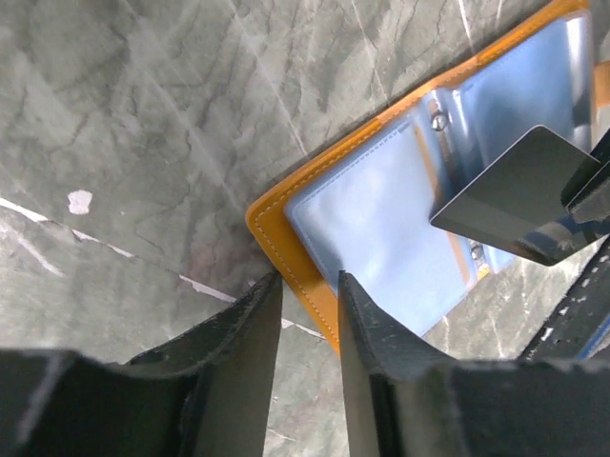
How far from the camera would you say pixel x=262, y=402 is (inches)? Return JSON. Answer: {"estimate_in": 4.2}
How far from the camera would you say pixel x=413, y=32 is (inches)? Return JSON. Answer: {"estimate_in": 5.5}
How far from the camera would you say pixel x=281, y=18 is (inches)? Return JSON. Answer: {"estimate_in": 4.7}
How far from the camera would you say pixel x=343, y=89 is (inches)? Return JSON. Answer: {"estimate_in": 5.4}
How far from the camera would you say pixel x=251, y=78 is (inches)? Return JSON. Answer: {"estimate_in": 4.8}
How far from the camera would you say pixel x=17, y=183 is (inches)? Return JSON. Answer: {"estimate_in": 4.3}
